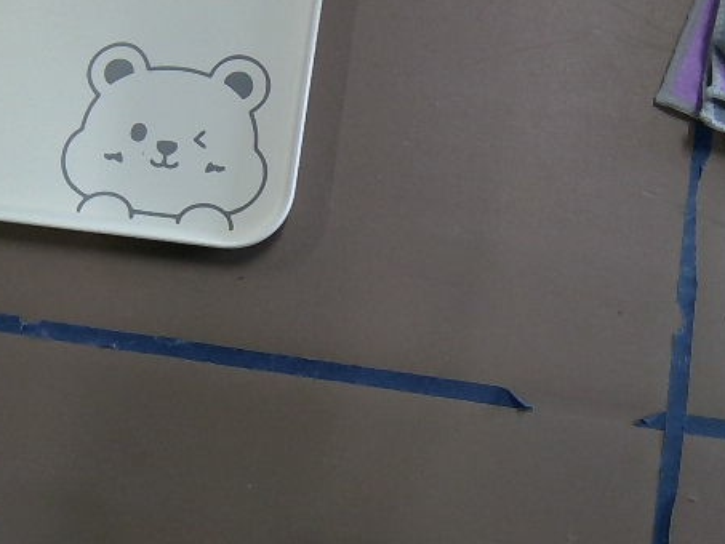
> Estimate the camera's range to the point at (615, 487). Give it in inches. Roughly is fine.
about 15 inches
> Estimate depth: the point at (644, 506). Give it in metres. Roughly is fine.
about 0.37 metres
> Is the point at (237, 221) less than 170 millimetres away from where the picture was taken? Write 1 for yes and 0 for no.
0
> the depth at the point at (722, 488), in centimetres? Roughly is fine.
about 37 centimetres
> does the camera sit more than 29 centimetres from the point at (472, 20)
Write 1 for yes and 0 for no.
1
